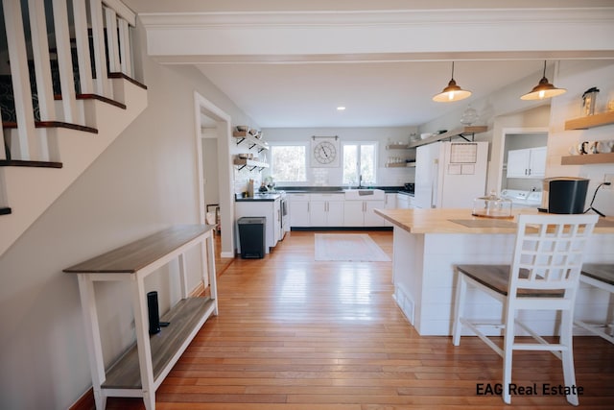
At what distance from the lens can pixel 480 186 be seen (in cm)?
367

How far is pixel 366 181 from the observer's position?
6.15 m

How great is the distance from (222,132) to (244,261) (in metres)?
1.89

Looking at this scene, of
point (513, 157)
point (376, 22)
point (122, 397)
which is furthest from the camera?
point (513, 157)

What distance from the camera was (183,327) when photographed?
1.80 metres

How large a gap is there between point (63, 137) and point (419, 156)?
15.1 ft

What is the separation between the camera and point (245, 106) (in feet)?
13.4

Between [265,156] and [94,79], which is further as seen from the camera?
[265,156]

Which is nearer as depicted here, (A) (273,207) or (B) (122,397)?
(B) (122,397)

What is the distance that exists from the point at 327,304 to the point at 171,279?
4.76ft

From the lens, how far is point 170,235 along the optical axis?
1.84 m

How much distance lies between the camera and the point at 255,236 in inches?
148

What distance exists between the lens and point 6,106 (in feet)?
4.62

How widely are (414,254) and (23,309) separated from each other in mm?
2363

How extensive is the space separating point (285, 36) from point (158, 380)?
91.8 inches

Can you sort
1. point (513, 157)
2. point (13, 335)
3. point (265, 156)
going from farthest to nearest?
point (265, 156)
point (513, 157)
point (13, 335)

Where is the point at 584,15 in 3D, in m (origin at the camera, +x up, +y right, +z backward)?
(1.31, 1.92, -1.72)

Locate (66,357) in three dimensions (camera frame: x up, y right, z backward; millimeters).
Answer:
(-768, -1210, -1255)

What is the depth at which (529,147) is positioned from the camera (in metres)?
4.79

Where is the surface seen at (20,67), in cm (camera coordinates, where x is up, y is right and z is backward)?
(58, -121, -105)

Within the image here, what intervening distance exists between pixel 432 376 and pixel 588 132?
2.60 metres

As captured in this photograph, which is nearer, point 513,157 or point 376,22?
point 376,22

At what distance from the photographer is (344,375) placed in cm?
158
